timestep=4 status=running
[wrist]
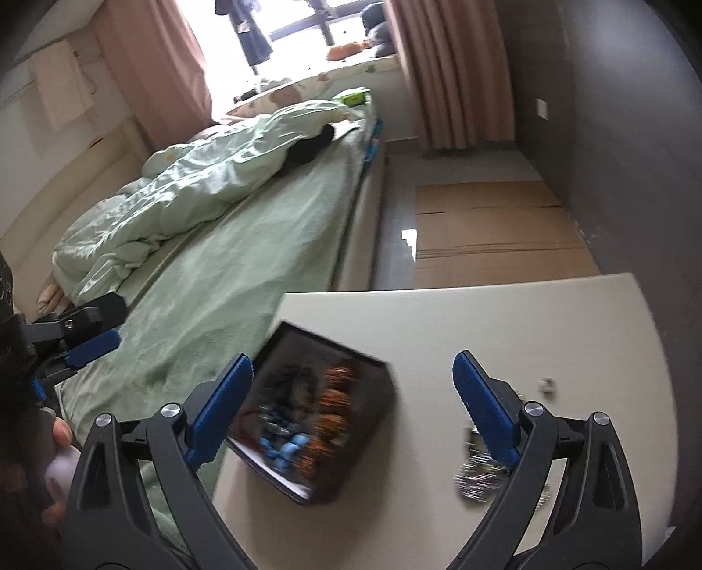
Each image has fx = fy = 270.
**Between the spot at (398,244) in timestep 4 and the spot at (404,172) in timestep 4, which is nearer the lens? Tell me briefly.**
The spot at (398,244) in timestep 4, I think.

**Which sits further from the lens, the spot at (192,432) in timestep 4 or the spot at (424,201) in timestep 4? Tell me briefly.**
The more distant is the spot at (424,201) in timestep 4.

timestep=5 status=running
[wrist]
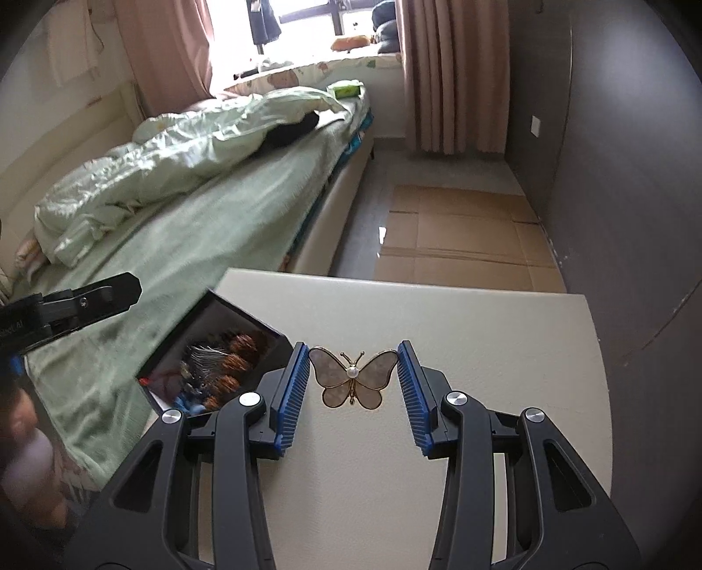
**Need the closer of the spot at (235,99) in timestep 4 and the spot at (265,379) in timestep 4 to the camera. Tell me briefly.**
Going with the spot at (265,379) in timestep 4.

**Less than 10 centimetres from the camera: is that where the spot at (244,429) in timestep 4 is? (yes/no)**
no

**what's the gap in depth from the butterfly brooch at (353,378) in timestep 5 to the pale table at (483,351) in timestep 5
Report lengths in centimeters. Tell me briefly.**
My estimate is 9.8 centimetres.

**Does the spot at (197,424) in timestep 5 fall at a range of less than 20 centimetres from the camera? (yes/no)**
yes

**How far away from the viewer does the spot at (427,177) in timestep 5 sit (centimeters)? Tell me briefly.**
Estimated at 129.2 centimetres.

